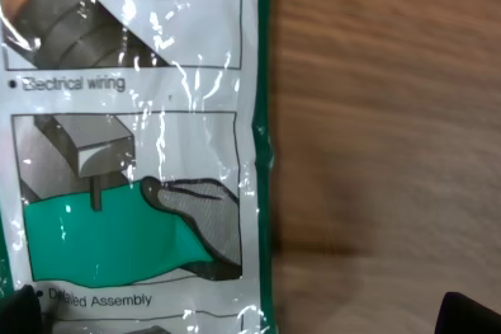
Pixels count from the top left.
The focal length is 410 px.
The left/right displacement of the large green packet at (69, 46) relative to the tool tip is 38 millimetres to the left.
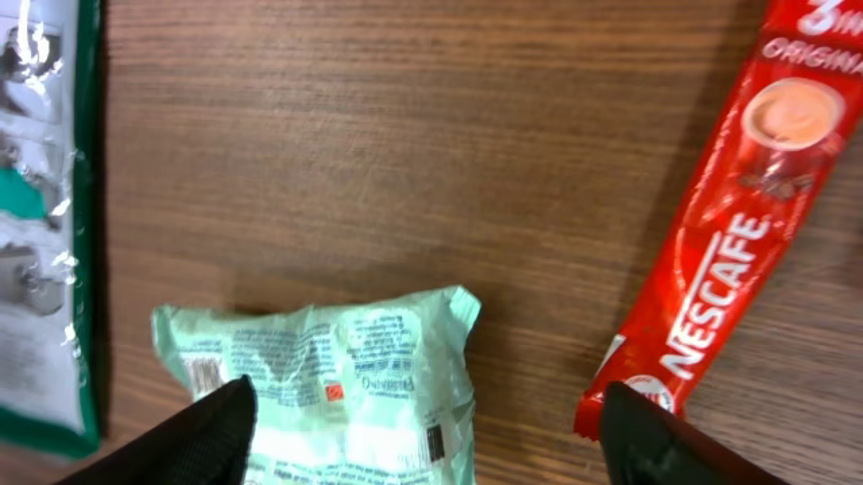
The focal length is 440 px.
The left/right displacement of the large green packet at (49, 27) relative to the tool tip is 154 millimetres to the left.
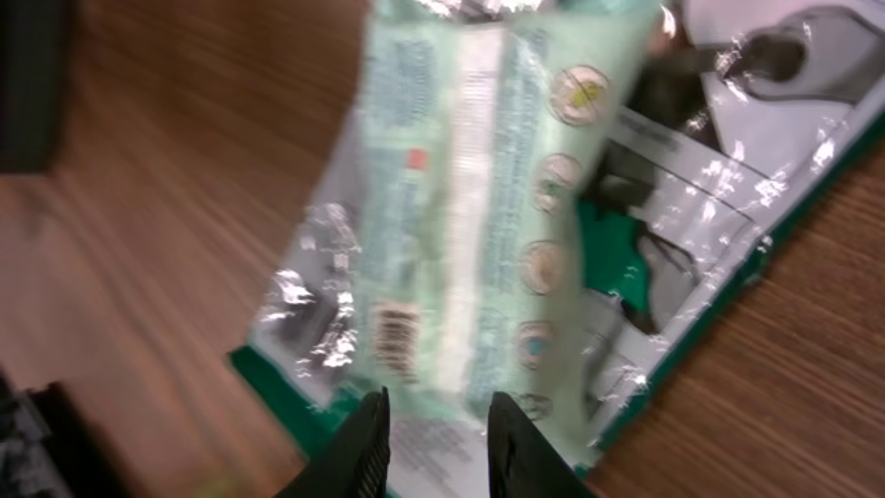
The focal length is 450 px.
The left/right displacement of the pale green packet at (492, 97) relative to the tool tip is 13 millimetres to the right.
